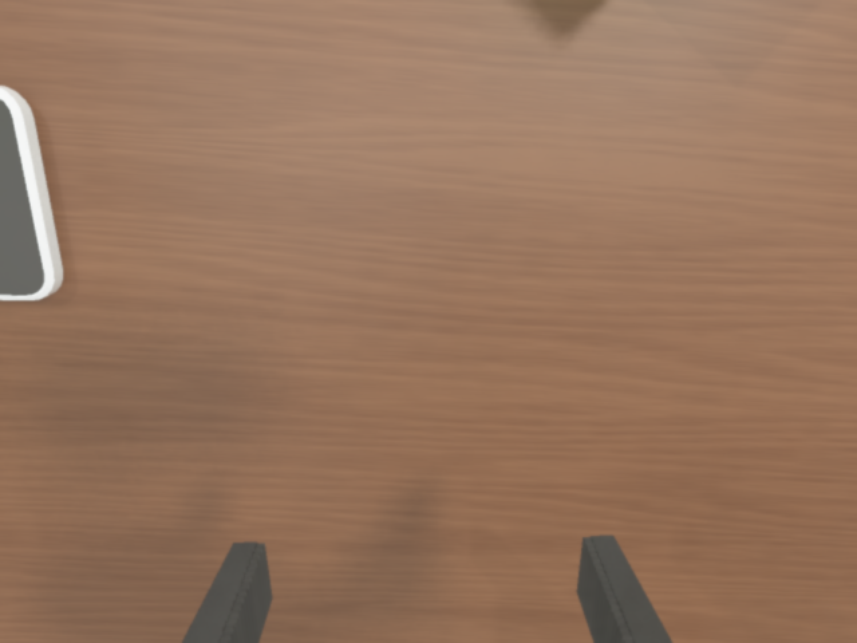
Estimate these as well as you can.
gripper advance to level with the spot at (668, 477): 8.9 cm
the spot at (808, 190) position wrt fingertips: 13.3 cm to the right; 7.1 cm up; 9.3 cm forward
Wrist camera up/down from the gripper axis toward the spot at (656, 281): up
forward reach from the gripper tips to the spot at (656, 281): 9.2 cm
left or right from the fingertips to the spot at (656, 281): right
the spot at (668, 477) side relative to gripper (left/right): right
